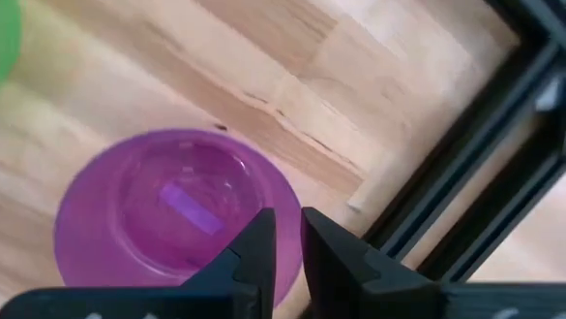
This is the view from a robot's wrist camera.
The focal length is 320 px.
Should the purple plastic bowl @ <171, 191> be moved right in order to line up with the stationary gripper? Yes
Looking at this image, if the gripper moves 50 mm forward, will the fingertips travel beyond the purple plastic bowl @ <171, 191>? No
